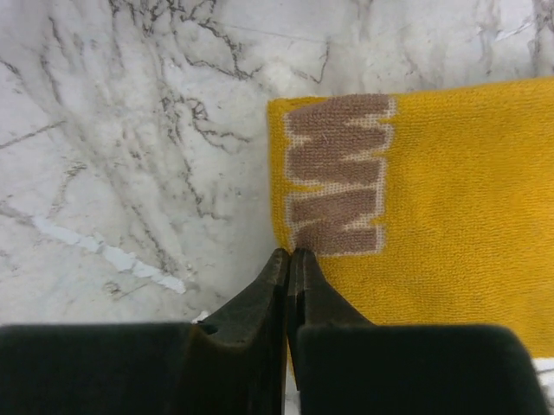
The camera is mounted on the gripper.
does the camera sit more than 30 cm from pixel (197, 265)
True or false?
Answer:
false
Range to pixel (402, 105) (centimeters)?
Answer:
13.4
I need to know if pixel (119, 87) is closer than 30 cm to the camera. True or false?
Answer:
true
